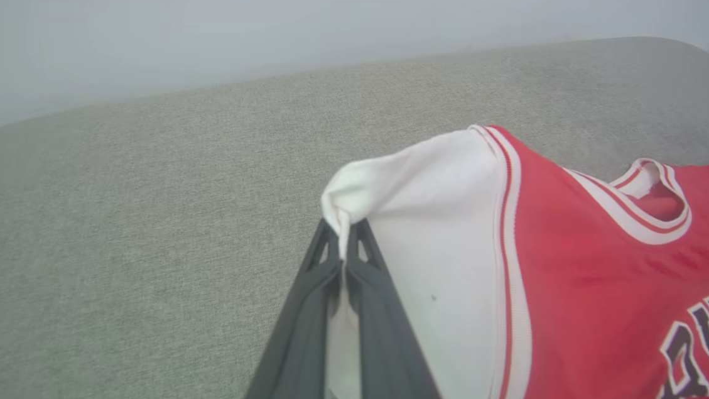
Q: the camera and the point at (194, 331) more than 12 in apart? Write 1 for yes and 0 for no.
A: 0
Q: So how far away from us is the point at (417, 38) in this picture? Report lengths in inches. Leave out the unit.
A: 20.8
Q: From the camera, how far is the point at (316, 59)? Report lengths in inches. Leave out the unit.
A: 20.3
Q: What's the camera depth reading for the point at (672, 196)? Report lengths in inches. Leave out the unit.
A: 9.0
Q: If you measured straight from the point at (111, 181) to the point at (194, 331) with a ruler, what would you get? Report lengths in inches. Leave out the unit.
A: 6.2
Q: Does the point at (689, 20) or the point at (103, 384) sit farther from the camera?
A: point at (689, 20)
